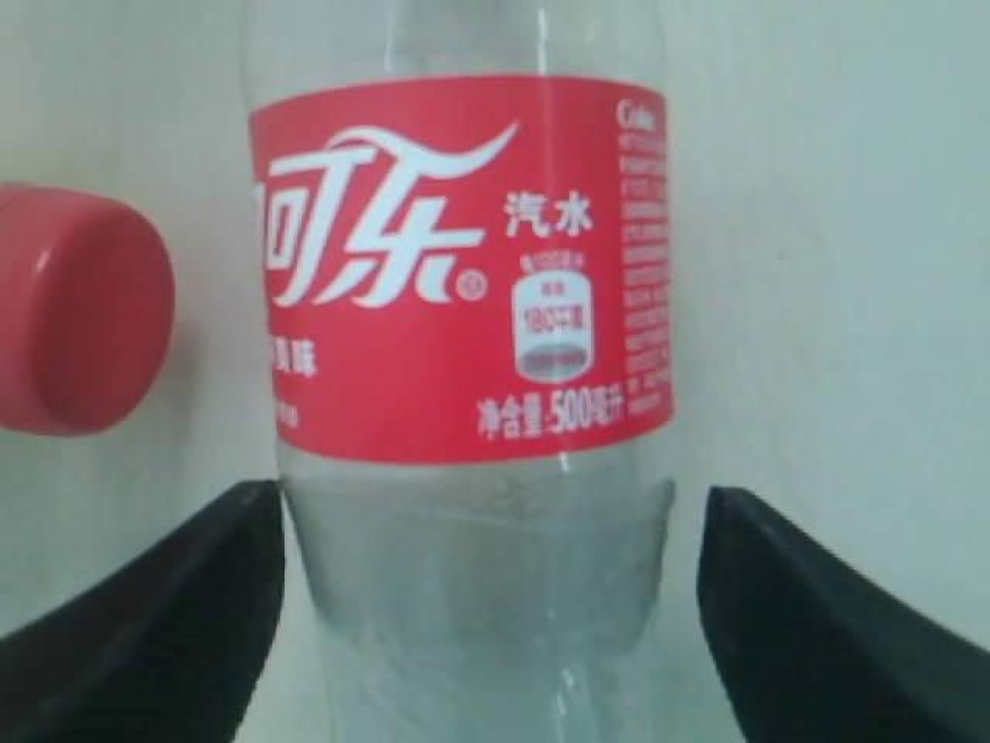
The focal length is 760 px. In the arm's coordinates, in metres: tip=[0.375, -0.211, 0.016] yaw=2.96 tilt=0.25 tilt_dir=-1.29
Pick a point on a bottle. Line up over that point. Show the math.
Bottle: at (464, 263)
Where the gripper would land: (502, 540)
Error right in the picture: about -0.002 m
Error up in the picture: about 0.044 m
Picture right, in the arm's axes = (cos(yaw), sin(yaw)) = (cos(2.96), sin(2.96)) = (-0.984, 0.181)
Picture up, in the arm's axes = (-sin(yaw), cos(yaw)) = (-0.181, -0.984)
Move = error right * picture right + error up * picture up = -0.002 * (-0.984, 0.181) + 0.044 * (-0.181, -0.984) = (-0.006, -0.044) m
Target = tip + move = (0.375, -0.211) + (-0.006, -0.044) = (0.369, -0.255) m
Length of the move = sqrt((-0.006)^2 + (-0.044)^2) = 0.044 m
Lined up already (within 0.02 m)? 0.044 >= 0.02, so no
